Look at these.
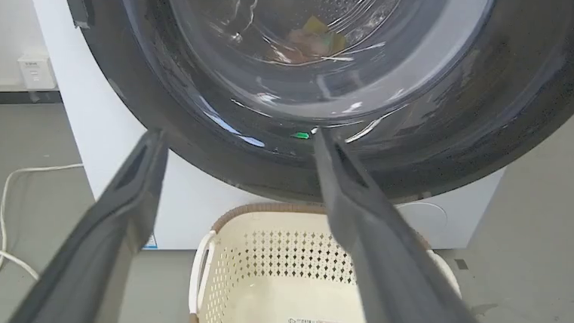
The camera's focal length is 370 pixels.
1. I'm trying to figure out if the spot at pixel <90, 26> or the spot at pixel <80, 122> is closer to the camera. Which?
the spot at pixel <90, 26>
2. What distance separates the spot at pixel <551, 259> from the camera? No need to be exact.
approx. 72cm
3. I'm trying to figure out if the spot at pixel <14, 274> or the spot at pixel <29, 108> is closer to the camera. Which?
the spot at pixel <14, 274>
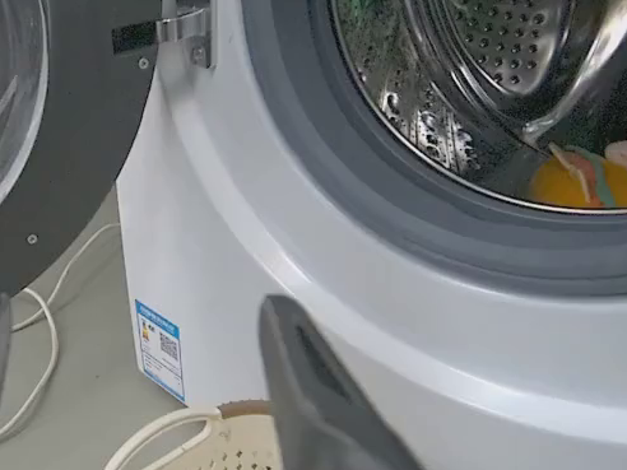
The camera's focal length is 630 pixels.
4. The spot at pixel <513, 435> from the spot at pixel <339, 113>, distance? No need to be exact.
approx. 24cm
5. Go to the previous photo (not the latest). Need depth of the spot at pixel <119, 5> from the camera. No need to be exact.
approx. 35cm
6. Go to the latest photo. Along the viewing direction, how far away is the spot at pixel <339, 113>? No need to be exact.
approx. 48cm
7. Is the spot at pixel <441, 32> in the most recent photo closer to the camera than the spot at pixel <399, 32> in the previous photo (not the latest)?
no
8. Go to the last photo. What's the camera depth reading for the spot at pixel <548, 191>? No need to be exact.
approx. 60cm
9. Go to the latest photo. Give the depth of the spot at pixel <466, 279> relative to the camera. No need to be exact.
approx. 43cm
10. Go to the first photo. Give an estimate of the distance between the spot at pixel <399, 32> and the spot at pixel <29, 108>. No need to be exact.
approx. 111cm
